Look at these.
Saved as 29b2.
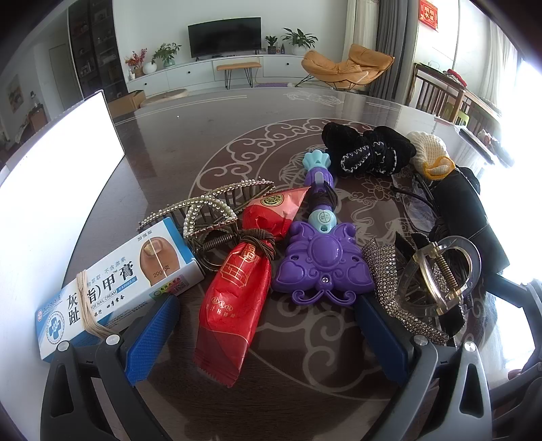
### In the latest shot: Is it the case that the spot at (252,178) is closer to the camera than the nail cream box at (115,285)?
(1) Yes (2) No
(2) No

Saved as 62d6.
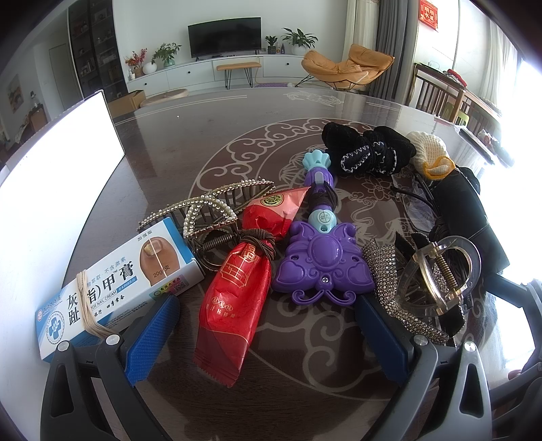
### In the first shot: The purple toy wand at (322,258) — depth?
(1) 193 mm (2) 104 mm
(2) 104 mm

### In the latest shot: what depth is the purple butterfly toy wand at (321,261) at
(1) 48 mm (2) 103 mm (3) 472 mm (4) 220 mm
(2) 103 mm

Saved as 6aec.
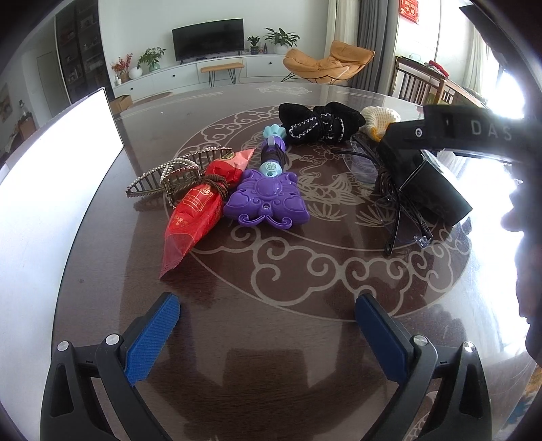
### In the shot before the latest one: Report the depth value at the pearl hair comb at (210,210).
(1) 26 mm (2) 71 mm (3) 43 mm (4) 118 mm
(4) 118 mm

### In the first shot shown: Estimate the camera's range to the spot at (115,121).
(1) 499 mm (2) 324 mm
(2) 324 mm

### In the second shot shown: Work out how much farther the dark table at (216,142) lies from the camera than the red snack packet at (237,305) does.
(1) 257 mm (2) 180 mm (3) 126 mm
(3) 126 mm

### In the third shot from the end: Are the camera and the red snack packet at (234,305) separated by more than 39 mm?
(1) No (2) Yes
(2) Yes

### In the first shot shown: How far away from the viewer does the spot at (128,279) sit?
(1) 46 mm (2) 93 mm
(2) 93 mm

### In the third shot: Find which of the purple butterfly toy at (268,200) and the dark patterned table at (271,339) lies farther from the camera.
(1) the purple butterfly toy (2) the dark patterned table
(1) the purple butterfly toy

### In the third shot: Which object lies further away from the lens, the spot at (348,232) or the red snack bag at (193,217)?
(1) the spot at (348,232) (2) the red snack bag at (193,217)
(1) the spot at (348,232)

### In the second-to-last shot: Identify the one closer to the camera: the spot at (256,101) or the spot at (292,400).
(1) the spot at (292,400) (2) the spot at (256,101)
(1) the spot at (292,400)

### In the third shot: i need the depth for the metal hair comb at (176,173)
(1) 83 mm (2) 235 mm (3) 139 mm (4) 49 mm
(3) 139 mm

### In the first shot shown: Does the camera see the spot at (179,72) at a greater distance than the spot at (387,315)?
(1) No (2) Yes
(2) Yes

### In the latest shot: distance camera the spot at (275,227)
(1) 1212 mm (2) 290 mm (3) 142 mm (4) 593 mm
(3) 142 mm

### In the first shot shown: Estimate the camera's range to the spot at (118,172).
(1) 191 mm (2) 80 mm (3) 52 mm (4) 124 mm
(1) 191 mm

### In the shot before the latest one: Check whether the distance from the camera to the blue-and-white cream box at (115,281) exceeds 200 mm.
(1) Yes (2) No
(2) No

